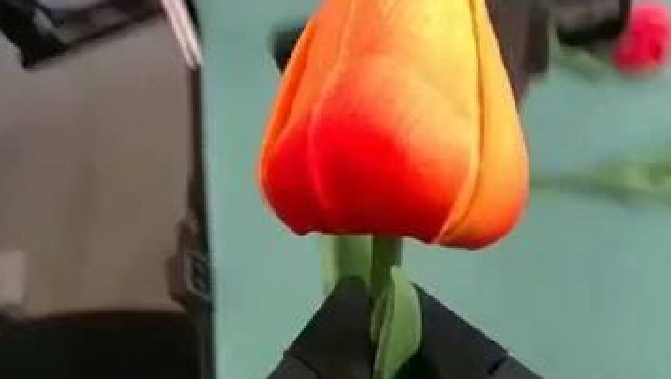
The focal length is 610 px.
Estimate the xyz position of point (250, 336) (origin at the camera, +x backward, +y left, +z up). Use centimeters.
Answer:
(-57.9, 8.1, -14.1)

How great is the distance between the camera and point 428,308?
0.298ft

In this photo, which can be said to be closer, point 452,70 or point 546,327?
point 452,70

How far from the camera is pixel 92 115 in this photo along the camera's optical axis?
212.5 cm

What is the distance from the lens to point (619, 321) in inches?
19.19

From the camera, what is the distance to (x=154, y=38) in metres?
2.22

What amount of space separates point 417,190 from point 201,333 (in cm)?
54.8

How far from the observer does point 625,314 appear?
1.604 ft

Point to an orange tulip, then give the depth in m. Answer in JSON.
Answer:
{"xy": [396, 87], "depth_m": 0.086}

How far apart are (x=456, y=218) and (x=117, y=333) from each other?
0.90 metres

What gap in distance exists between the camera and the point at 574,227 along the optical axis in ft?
1.76

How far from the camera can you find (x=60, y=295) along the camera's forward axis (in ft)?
5.86

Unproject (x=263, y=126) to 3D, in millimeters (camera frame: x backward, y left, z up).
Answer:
(-701, 83, 72)

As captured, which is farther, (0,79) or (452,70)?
(0,79)

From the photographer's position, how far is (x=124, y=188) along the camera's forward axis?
75.07 inches

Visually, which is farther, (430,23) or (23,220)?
(23,220)

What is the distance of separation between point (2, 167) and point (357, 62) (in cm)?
237.9

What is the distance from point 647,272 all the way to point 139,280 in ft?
4.85
